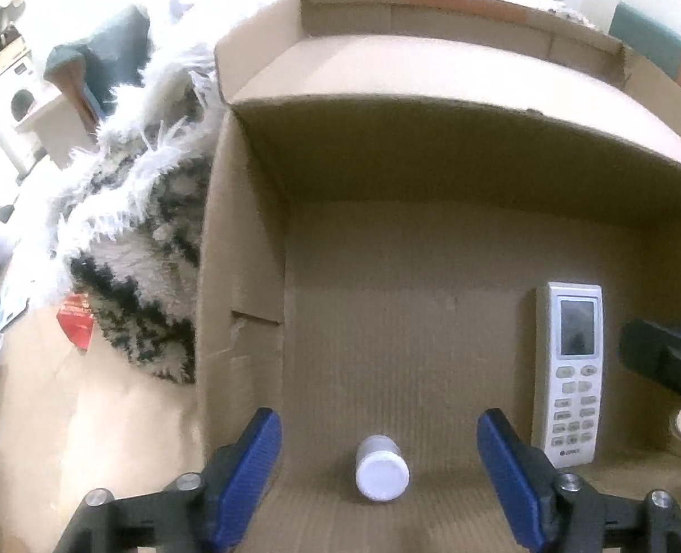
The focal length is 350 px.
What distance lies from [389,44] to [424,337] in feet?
0.627

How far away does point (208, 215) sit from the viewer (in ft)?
0.384

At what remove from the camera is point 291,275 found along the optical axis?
214 mm

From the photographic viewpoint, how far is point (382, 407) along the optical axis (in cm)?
19.3

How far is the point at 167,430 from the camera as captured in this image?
0.204 metres

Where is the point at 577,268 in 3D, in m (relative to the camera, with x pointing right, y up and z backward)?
(0.162, 0.011, -0.198)

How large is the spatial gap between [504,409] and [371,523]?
0.110 meters

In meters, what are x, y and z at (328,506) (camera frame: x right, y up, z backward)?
(-0.009, -0.114, -0.146)

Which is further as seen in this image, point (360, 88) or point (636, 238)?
point (636, 238)

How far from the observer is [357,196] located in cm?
21.0

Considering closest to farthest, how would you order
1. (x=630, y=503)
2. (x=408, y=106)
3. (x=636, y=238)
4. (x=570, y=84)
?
(x=630, y=503)
(x=408, y=106)
(x=570, y=84)
(x=636, y=238)

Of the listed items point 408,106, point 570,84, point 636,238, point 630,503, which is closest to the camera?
point 630,503

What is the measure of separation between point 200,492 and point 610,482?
210 mm

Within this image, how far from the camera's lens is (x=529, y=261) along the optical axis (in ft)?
0.663

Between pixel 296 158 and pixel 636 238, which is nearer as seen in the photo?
pixel 296 158

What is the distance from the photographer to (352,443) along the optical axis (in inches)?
7.46

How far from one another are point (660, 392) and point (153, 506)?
0.296 m

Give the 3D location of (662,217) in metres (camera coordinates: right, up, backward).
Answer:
(0.221, 0.052, -0.160)

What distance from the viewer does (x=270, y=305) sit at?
18.6cm

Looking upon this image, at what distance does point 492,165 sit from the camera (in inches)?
6.12

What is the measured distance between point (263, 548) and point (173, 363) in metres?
0.151

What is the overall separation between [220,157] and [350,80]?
0.062 metres

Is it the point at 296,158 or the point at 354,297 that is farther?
the point at 354,297
